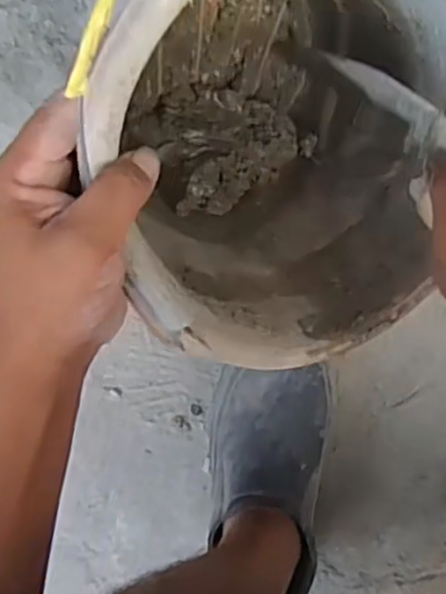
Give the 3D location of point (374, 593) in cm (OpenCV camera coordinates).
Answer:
(15.2, 28.5, 69.8)

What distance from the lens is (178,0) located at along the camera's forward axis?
27.1 centimetres

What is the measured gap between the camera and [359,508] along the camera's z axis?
66.2 cm

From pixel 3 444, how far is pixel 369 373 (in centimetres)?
36.1

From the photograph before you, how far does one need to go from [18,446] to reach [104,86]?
0.529 feet

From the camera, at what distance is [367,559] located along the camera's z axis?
0.685m

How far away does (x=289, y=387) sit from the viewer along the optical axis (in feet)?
1.891

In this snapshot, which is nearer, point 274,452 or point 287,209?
point 287,209

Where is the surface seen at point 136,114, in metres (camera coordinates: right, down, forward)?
(-0.062, -0.135, 0.497)

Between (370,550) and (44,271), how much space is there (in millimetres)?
511

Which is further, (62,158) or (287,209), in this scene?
(287,209)

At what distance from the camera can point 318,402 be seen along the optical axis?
577mm

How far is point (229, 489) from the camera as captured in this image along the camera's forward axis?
0.598 meters

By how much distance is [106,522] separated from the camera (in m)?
0.716

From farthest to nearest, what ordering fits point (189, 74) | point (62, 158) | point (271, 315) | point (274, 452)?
point (274, 452) > point (189, 74) > point (271, 315) > point (62, 158)

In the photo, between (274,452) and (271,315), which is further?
(274,452)

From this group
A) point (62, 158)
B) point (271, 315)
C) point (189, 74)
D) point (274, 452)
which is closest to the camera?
point (62, 158)

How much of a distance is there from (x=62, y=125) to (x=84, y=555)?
1.797 feet

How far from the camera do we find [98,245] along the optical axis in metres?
0.288

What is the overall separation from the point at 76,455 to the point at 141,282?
0.403 metres

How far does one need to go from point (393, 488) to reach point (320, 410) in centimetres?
13.3

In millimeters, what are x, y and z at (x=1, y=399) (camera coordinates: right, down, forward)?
(-92, 41, 315)

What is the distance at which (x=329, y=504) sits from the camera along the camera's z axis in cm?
66.3
